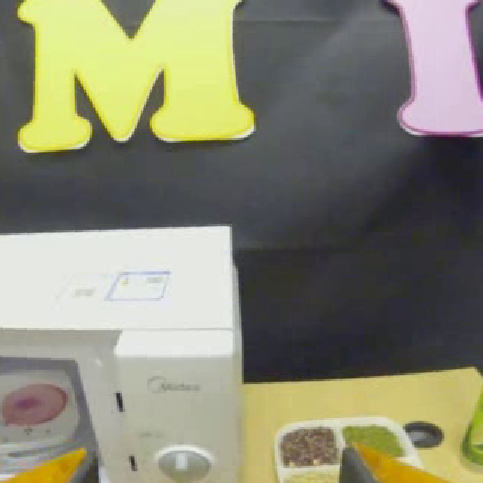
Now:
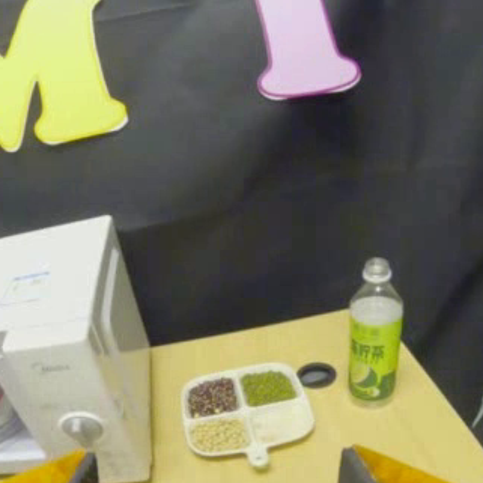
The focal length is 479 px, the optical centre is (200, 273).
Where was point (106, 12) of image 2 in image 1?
[247, 13]
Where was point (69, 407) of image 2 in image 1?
[178, 437]
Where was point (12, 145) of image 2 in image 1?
[123, 134]
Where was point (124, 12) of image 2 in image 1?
[265, 16]
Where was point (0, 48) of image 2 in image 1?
[128, 30]
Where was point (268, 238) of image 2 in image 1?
[378, 281]
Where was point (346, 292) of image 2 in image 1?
[442, 351]
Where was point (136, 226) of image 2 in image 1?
[246, 246]
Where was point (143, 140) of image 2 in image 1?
[267, 154]
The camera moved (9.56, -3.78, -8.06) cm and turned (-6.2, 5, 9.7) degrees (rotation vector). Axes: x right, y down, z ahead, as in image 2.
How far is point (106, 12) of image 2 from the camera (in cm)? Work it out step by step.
Match in image 1: (247, 13)
Lens distortion: too large to triangulate
Estimated depth ≈ 65.2 cm
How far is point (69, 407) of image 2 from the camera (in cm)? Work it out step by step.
Match in image 1: (178, 437)
Lens distortion: too large to triangulate
Estimated depth ≈ 42.5 cm
